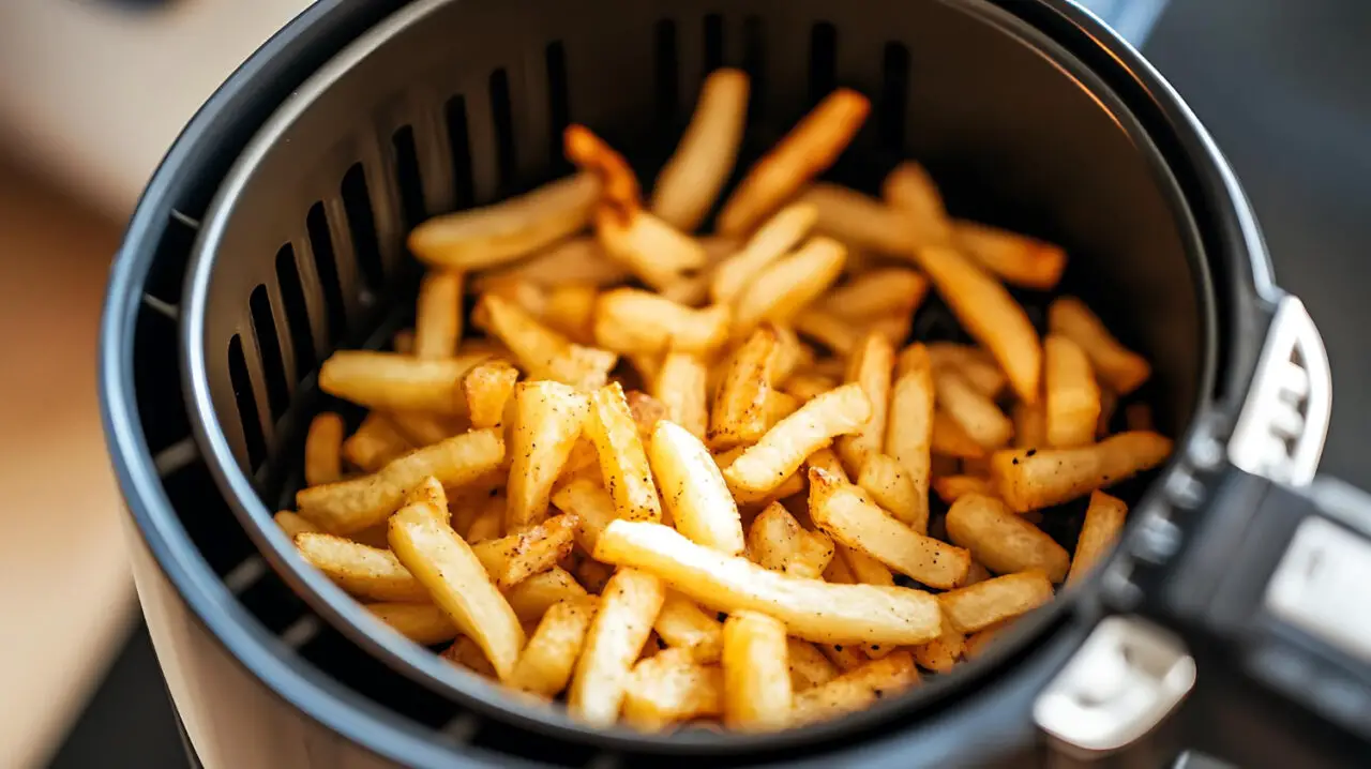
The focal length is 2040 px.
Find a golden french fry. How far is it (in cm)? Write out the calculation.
Pixel: (771, 589)
Edges: (596, 546), (935, 633)
Span in pixels = √((935 - 596)² + (633 - 546)²) = 350 px
True span ≈ 6.6 cm
Depth = focal length · true span / span in pixels = 2040 · 6.6 / 350 = 38.5 cm
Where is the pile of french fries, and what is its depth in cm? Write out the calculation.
Pixel: (716, 440)
Edges: (304, 475), (1141, 406)
Span in pixels = √((1141 - 304)² + (475 - 406)²) = 840 px
True span ≈ 17.5 cm
Depth = focal length · true span / span in pixels = 2040 · 17.5 / 840 = 42.5 cm
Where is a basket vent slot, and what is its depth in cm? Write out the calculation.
Pixel: (362, 226)
Edges: (352, 163), (376, 289)
Span in pixels = √((376 - 352)² + (289 - 163)²) = 128 px
True span ≈ 2.9 cm
Depth = focal length · true span / span in pixels = 2040 · 2.9 / 128 = 46.2 cm
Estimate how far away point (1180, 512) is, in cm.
34.1
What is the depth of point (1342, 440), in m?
0.473
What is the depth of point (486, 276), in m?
0.473
